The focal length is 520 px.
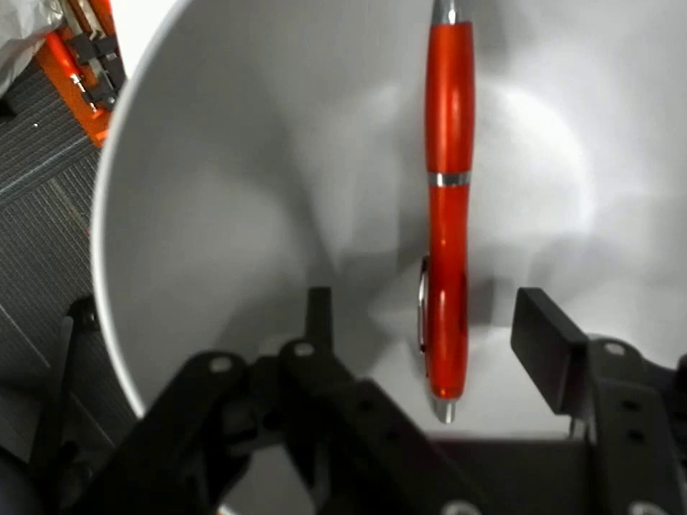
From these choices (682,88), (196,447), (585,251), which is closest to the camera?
(196,447)

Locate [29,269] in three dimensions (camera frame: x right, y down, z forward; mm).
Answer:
(-598, 23, 981)

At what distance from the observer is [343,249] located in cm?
17.1

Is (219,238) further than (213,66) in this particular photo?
Yes

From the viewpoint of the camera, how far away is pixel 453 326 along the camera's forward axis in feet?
0.52

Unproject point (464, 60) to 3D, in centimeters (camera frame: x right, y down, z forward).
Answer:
(2.9, -4.7, 12.6)

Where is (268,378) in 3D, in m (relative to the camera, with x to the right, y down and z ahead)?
(-0.017, 0.028, 0.120)

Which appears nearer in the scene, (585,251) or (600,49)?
(600,49)

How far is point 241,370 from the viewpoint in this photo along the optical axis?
0.372 feet

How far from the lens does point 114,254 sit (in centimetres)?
11.1

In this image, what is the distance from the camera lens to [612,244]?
0.17m

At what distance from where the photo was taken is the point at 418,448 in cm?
8.3

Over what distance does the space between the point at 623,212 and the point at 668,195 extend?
0.041ft

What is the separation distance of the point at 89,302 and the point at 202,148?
97.3cm

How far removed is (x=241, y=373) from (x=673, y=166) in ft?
0.43

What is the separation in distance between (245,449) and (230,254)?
0.174 ft

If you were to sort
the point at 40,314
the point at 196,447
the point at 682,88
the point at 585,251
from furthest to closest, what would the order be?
the point at 40,314 > the point at 585,251 > the point at 682,88 > the point at 196,447

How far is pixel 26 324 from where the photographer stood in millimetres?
1017

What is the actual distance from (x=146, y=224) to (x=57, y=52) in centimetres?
87.3

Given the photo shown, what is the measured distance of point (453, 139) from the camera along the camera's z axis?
0.13 metres

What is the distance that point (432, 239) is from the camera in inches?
5.83

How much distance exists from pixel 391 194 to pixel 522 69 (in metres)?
0.05

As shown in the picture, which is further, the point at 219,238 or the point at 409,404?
the point at 409,404
